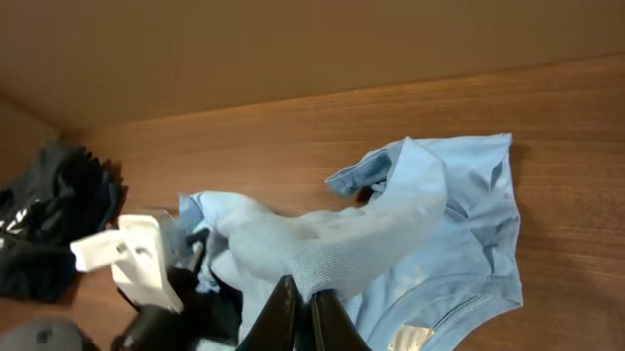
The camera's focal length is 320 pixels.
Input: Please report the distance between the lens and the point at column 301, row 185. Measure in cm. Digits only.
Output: 45.8
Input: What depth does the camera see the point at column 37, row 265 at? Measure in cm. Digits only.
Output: 51.9
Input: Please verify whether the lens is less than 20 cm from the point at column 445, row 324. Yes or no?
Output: no
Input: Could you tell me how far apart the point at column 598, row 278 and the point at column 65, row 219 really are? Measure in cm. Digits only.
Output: 73.3
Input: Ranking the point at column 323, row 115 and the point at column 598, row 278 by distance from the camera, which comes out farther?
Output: point at column 323, row 115
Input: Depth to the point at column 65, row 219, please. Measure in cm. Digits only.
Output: 54.7
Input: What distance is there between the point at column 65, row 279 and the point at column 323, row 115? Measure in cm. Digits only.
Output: 52.6
